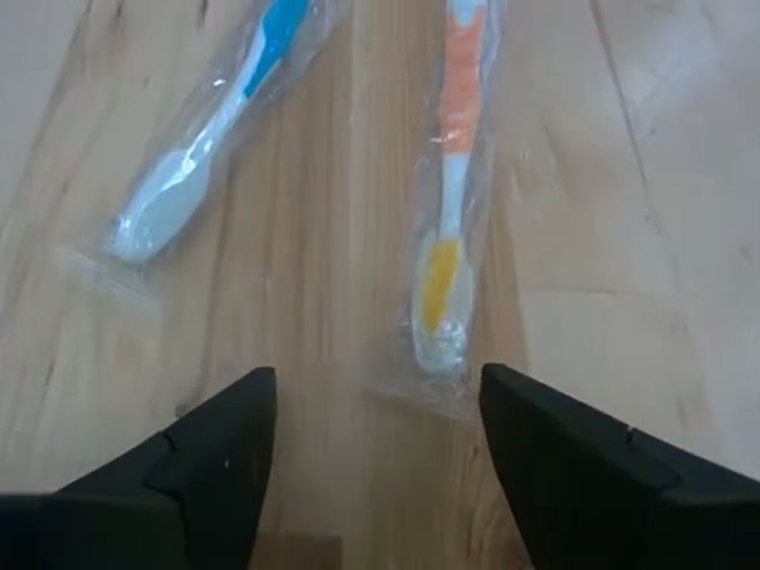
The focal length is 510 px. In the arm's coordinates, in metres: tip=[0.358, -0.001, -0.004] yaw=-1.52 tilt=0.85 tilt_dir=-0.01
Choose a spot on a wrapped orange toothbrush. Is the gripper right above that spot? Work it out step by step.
Wrapped orange toothbrush: at (445, 236)
Going straight down, the gripper lands at: (379, 391)
Offset right in the image ≈ 0.019 m
Offset up in the image ≈ 0.041 m
Image right, in the arm's axes = (cos(yaw), sin(yaw)) = (cos(-1.52), sin(-1.52)) = (0.051, -0.999)
Image up, in the arm's axes = (-sin(yaw), cos(yaw)) = (0.999, 0.051)
Move = offset right · image right + offset up · image up = 0.019 · (0.051, -0.999) + 0.041 · (0.999, 0.051) = (0.042, -0.017) m
Target = tip + move = (0.358, -0.001) + (0.042, -0.017) = (0.400, -0.018) m
Distance to move = √(0.042² + (-0.017)²) = 0.045 m
Lined up (within 0.02 m)? 0.045 ≥ 0.02, so no
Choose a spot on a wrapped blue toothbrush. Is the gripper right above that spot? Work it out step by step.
Wrapped blue toothbrush: at (212, 143)
Going straight down, the gripper lands at: (379, 391)
Offset right in the image ≈ -0.043 m
Offset up in the image ≈ 0.061 m
Image right, in the arm's axes = (cos(yaw), sin(yaw)) = (cos(-1.52), sin(-1.52)) = (0.051, -0.999)
Image up, in the arm's axes = (-sin(yaw), cos(yaw)) = (0.999, 0.051)
Move = offset right · image right + offset up · image up = -0.043 · (0.051, -0.999) + 0.061 · (0.999, 0.051) = (0.059, 0.046) m
Target = tip + move = (0.358, -0.001) + (0.059, 0.046) = (0.417, 0.045) m
Distance to move = √(0.059² + 0.046²) = 0.075 m
Lined up (within 0.02 m)? 0.075 ≥ 0.02, so no
